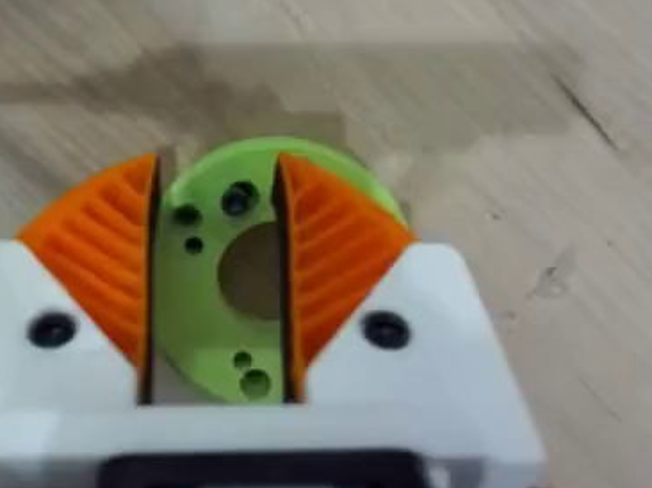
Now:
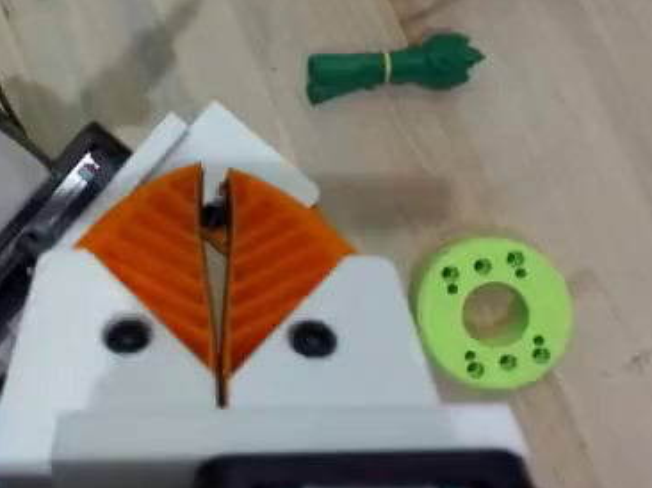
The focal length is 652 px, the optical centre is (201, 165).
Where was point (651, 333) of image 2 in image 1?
[562, 221]
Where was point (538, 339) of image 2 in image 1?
hidden
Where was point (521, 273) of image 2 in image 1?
hidden
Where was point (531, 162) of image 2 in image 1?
[267, 2]
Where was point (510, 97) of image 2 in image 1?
out of view
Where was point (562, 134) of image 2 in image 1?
out of view
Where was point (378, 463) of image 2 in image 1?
on the gripper
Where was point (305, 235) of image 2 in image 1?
on the gripper
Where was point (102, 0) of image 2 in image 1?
out of view
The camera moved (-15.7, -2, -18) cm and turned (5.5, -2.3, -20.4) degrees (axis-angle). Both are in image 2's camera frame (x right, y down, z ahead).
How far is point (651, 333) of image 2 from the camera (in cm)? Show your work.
Match in image 1: (562, 221)
Lens distortion: small
Without the rotation = (562, 221) rotated by (-5.5, 2.3, 20.4) degrees = (549, 419)
Parallax in x = 549 − 651 = -102 px
Pixels from centre = 549 − 201 = 348 px
Depth = (focal length × move right − pixels from centre × move ahead) / parallax = (652 × (-15.7) − 348 × (-18)) / (-102) = (-10236.4 − (-6264)) / (-102) = -3972.4 / (-102) = 38.9 cm
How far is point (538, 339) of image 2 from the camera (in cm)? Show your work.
Match in image 1: hidden, so can't triangulate
Depth by eye ≈ 38.0 cm
